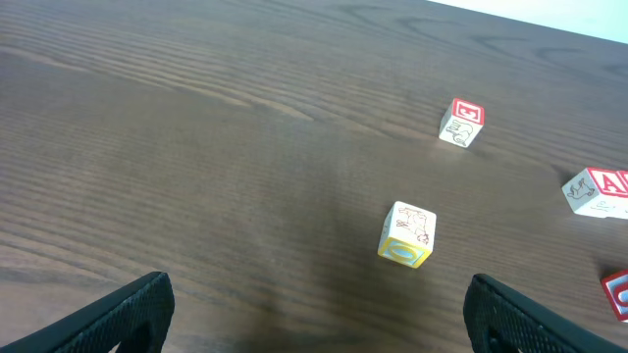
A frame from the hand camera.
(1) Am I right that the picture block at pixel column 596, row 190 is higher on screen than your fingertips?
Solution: Yes.
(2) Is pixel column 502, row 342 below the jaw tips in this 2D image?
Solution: Yes.
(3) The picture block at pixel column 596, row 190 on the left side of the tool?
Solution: no
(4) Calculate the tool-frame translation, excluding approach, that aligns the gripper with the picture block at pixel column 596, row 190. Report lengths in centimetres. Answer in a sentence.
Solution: Aligning the claw with the picture block at pixel column 596, row 190 in the tool frame takes 23 centimetres right and 5 centimetres down.
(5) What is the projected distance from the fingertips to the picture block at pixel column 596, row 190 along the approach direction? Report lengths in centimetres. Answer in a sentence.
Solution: The fingertips would draw even with the picture block at pixel column 596, row 190 after a forward move of 16 centimetres.
